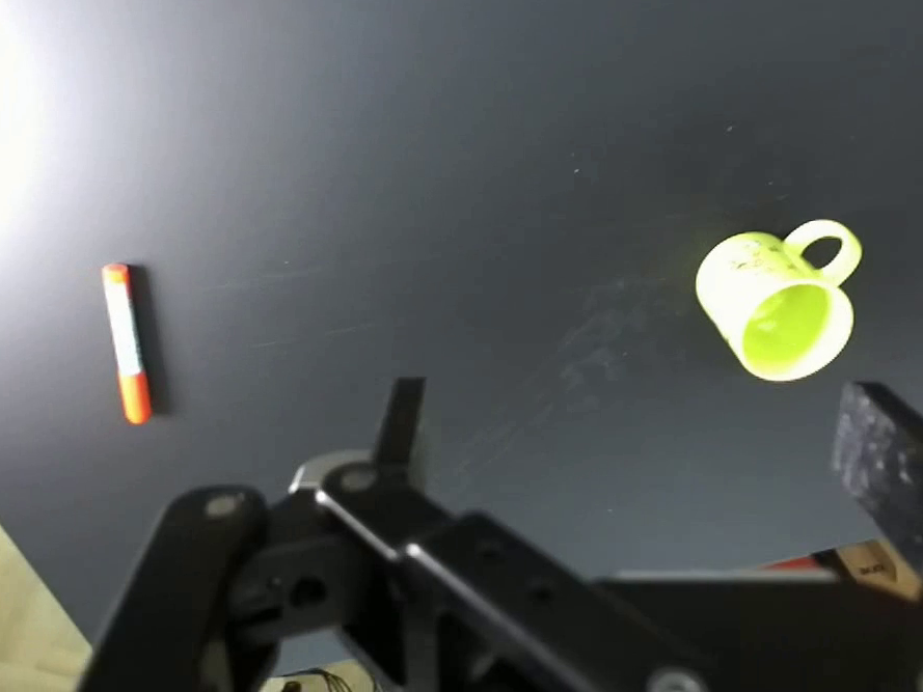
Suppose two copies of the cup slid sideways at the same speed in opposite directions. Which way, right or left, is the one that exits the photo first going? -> right
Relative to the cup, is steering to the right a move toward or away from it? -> toward
